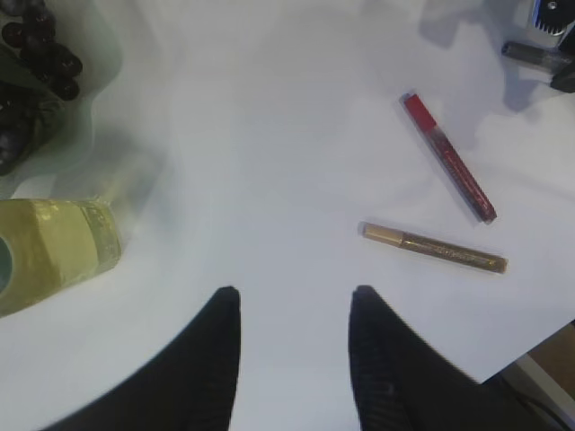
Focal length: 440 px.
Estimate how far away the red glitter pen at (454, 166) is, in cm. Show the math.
Actual size: about 13.0 cm
Edges: (407, 95), (491, 221)
Size in pixels = sqrt((491 - 407)^2 + (221 - 95)^2) = 151 px
Distance = focal length * actual size / size in pixels = 440 * 13.0 / 151 = 37.9 cm
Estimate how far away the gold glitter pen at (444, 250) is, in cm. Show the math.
Actual size: about 12.8 cm
Edges: (363, 229), (506, 267)
Size in pixels = sqrt((506 - 363)^2 + (267 - 229)^2) = 148 px
Distance = focal length * actual size / size in pixels = 440 * 12.8 / 148 = 38.1 cm
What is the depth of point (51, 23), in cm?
33.8
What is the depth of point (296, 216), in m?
0.380
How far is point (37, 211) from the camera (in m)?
0.246
